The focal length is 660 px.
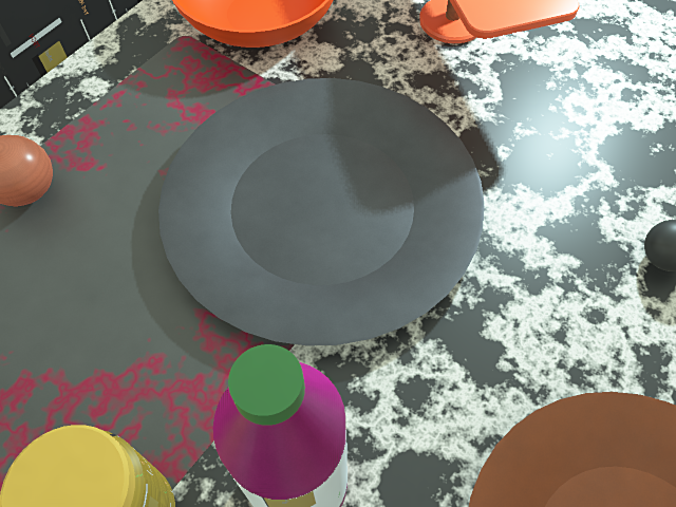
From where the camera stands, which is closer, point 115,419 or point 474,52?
point 115,419

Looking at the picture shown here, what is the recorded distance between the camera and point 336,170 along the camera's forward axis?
1.845 feet

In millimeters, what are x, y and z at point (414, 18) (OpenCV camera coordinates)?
(77, -236, 664)

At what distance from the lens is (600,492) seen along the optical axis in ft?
1.398

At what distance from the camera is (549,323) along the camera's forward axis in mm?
492

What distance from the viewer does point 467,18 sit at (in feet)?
1.678

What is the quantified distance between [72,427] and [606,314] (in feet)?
1.227

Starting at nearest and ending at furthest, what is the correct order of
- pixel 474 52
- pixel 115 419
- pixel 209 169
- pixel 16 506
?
pixel 16 506 → pixel 115 419 → pixel 209 169 → pixel 474 52

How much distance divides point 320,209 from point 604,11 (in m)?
0.375

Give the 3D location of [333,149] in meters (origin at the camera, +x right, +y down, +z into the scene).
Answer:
(-0.004, -0.090, 0.574)

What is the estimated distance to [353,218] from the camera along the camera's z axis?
53.8 centimetres

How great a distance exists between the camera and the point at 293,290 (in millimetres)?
502

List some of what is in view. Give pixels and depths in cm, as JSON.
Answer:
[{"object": "bottle", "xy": [282, 431], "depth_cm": 28.1}, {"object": "ball", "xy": [673, 245], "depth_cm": 48.3}, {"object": "plate", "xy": [321, 211], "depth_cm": 54.1}]

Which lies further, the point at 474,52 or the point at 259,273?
the point at 474,52

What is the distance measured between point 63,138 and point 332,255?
0.268m

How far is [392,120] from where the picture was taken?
1.902ft

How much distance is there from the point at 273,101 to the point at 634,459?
403 mm

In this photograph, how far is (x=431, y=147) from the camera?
56.3 cm
